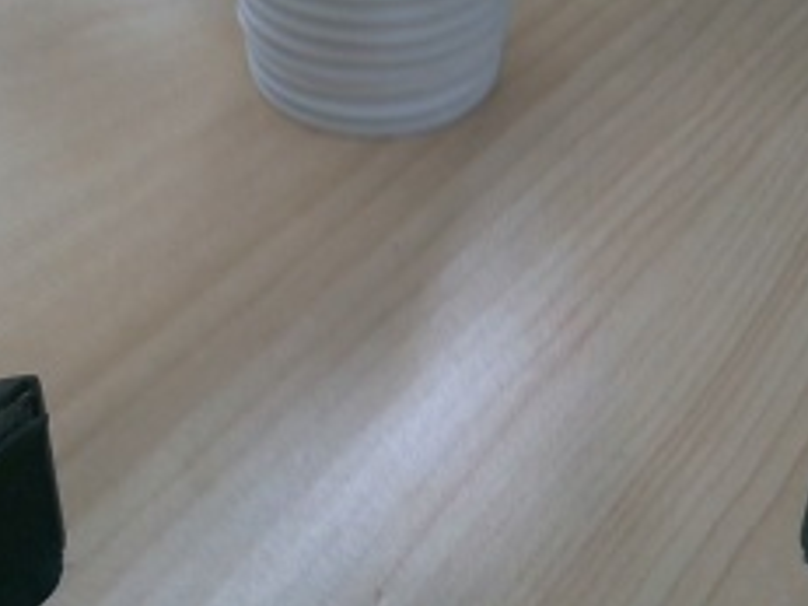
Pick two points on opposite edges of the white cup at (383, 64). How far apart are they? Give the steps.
Actual size ≈ 6.6 cm
Endpoints: (250, 64), (498, 64)
Size in the image = 498 - 250 = 248 px
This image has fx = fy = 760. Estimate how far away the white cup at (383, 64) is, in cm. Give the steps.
Distance from the camera = focal length × actual size / size in the image = 760 × 6.6 / 248 = 20.2 cm
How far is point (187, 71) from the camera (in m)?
0.22
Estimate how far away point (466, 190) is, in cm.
19.1
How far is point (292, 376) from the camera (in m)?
0.16
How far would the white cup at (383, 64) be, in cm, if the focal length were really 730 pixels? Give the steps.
Distance from the camera = focal length × actual size / size in the image = 730 × 6.6 / 248 = 19.4 cm
